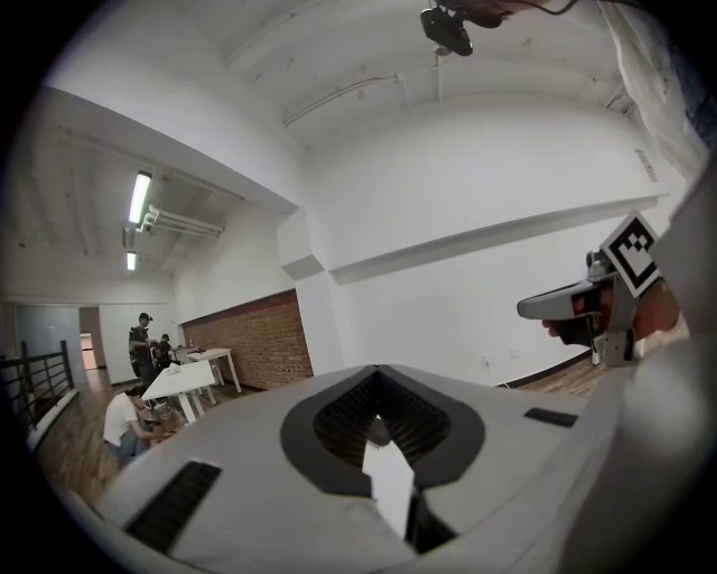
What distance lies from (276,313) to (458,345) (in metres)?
2.091

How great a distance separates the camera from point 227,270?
227.0 cm

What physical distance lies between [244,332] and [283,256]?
1646mm

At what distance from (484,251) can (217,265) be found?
373.8 cm

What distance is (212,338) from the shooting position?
2.685 meters

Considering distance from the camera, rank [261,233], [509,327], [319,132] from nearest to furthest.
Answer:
[509,327], [319,132], [261,233]

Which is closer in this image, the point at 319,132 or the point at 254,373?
the point at 319,132

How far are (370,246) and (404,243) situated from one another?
29.9 centimetres

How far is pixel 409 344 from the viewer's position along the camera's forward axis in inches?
57.92

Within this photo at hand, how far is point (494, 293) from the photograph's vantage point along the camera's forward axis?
1227 mm

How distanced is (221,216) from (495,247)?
4.038 metres

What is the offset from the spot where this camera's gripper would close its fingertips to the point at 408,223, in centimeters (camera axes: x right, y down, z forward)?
(37.1, -55.6, 122.7)

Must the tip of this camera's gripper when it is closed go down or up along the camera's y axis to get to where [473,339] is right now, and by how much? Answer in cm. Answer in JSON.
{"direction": "down", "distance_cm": 42.8}

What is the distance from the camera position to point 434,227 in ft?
4.160

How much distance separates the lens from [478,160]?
1.117 meters

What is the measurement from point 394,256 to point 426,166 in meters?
0.871

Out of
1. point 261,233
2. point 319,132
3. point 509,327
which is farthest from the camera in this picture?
point 261,233

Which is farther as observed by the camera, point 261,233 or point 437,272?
point 261,233

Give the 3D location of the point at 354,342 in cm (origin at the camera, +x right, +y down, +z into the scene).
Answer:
(-8.3, 59.7, 166.0)

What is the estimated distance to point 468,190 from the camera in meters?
1.165

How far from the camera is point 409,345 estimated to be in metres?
1.471

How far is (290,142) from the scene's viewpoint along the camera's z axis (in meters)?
1.441

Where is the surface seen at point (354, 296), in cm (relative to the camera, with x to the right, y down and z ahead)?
(-8.1, 12.6, 166.6)

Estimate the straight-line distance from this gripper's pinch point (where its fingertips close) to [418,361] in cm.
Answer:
157.0

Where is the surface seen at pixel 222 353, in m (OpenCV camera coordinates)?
(-2.226, 1.110, 2.113)

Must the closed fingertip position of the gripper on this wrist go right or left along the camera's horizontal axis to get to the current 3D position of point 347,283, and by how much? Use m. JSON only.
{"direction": "left", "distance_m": 0.158}

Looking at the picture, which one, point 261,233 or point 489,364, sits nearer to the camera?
point 489,364
